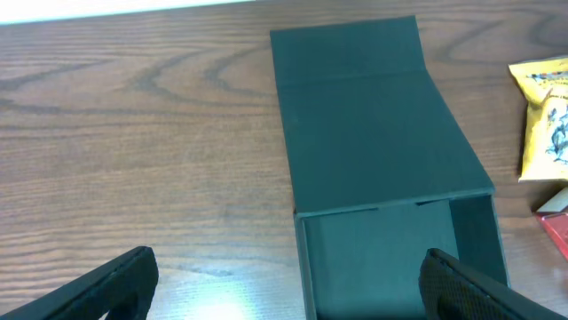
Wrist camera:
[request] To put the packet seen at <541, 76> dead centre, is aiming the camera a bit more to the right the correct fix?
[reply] yes
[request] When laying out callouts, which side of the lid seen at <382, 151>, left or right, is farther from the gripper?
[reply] right
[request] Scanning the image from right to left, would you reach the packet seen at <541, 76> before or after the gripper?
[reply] before
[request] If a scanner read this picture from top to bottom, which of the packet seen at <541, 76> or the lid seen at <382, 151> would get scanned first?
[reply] the packet
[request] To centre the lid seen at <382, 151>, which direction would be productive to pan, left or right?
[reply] right
